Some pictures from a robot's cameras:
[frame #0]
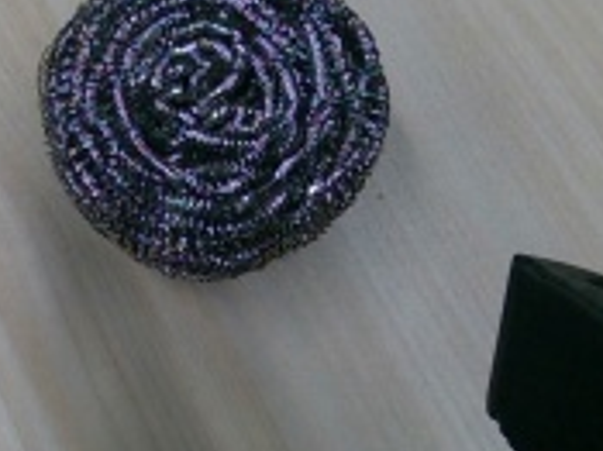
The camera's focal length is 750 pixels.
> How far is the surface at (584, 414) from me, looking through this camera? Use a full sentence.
The depth of the surface at (584, 414) is 8.8 cm.
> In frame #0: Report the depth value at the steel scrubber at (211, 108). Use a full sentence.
The image puts the steel scrubber at (211, 108) at a depth of 12.1 cm.
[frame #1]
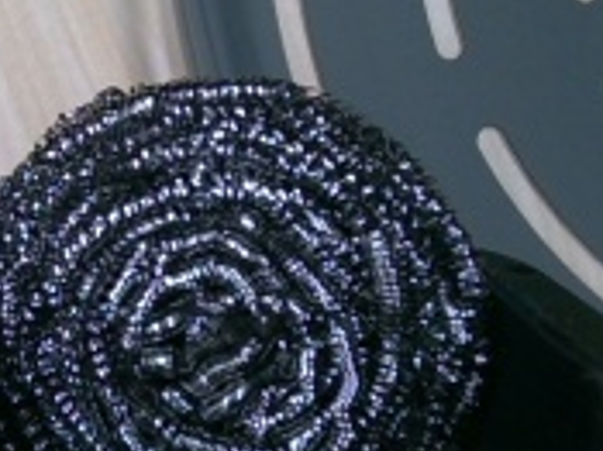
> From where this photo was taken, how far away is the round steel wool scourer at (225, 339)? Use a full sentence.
The image puts the round steel wool scourer at (225, 339) at a depth of 6.9 cm.
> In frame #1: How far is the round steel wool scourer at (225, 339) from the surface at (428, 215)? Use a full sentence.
The distance separating the round steel wool scourer at (225, 339) and the surface at (428, 215) is roughly 2.3 cm.
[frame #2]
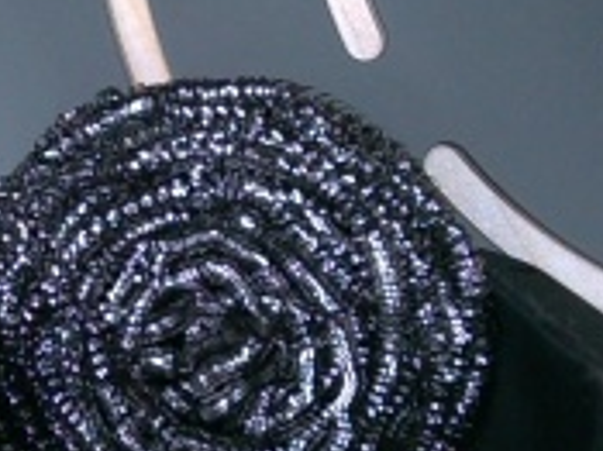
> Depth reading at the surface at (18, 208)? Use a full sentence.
From the viewpoint of this photo, the surface at (18, 208) is 7.1 cm away.
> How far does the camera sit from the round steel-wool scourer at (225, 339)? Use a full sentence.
Relative to the camera, the round steel-wool scourer at (225, 339) sits at a depth of 6.9 cm.
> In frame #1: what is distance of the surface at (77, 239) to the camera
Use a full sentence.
The camera's distance to the surface at (77, 239) comes out to 6.8 cm.
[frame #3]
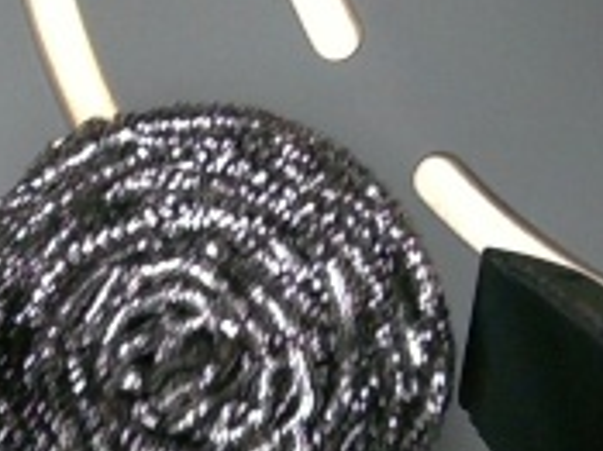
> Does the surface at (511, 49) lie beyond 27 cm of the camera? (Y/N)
N
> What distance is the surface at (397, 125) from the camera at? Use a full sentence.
The z-distance from the camera to the surface at (397, 125) is 12.7 cm.
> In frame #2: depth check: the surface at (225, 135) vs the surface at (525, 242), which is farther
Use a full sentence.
As for the surface at (225, 135) and the surface at (525, 242), the farther away is the surface at (525, 242).
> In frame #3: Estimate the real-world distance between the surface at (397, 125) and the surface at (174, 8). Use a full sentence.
The actual distance between the surface at (397, 125) and the surface at (174, 8) is close to 4.1 cm.
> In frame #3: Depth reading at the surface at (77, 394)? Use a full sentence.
Along the camera's viewing axis, the surface at (77, 394) is 7.8 cm out.
